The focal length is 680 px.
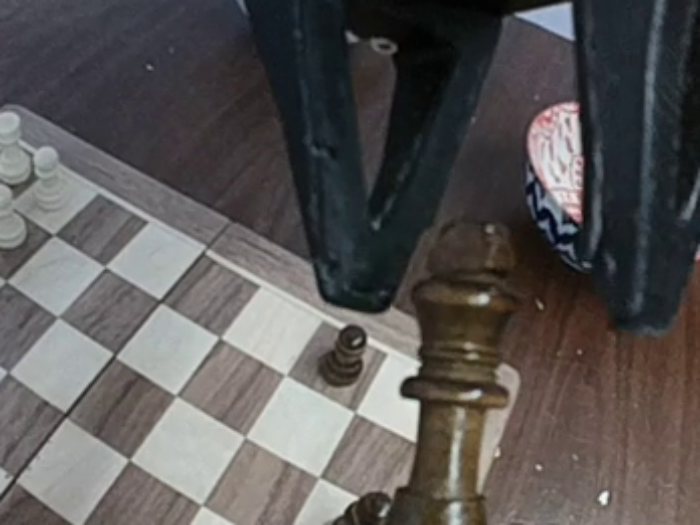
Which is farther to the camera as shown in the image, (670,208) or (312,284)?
(312,284)

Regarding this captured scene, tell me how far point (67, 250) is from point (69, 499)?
0.108 meters

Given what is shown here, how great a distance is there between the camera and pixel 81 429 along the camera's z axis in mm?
225

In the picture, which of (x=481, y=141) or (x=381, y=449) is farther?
(x=481, y=141)

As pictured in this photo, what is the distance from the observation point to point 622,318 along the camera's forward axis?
76 millimetres

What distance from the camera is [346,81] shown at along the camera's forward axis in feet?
0.366

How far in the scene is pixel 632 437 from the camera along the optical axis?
29.4 cm

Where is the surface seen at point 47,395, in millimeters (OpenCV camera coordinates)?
(-111, 49, 230)

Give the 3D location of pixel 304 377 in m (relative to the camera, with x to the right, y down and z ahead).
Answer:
(-0.018, 0.044, 0.257)

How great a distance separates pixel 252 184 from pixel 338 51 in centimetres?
24.5

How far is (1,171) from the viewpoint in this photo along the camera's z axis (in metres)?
0.283

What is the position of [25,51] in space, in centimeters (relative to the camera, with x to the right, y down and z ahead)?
(-20.9, -12.9, 38.4)

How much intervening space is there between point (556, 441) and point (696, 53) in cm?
22.6

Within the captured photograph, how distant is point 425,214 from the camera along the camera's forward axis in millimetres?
128

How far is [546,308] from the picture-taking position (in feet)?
1.098

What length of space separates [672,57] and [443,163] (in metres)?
0.066

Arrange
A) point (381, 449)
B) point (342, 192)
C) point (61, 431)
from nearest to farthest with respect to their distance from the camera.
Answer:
1. point (342, 192)
2. point (61, 431)
3. point (381, 449)

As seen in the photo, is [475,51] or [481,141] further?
[481,141]

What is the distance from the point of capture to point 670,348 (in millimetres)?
333

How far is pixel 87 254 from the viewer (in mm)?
271

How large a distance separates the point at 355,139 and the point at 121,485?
0.534 feet

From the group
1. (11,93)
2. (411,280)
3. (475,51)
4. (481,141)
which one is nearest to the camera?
(475,51)

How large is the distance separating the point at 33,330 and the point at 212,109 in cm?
18.4
